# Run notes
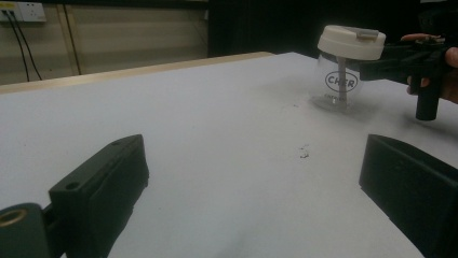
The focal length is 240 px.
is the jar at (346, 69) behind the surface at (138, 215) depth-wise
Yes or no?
yes
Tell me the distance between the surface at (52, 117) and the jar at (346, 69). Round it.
37 cm
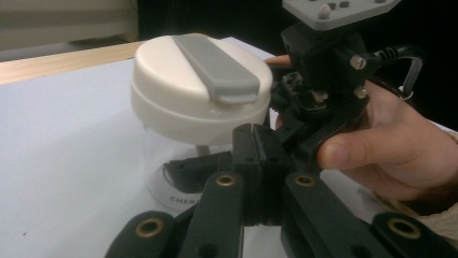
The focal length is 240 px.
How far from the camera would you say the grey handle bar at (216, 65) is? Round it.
12 cm
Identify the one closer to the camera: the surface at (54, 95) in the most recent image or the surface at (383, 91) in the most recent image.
the surface at (383, 91) in the most recent image
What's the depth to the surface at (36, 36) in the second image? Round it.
120 cm
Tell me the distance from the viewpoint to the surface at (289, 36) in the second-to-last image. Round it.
124 cm
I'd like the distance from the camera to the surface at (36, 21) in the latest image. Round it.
117 cm
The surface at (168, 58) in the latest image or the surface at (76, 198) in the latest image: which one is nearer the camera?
the surface at (168, 58) in the latest image
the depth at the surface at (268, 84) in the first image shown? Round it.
43 cm
